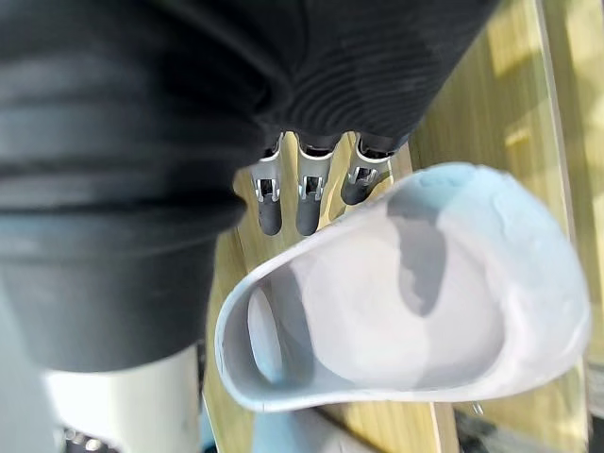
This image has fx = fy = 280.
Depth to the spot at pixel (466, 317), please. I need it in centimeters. 12.2 cm.
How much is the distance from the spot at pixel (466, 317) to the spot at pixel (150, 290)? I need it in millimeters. 125 mm.
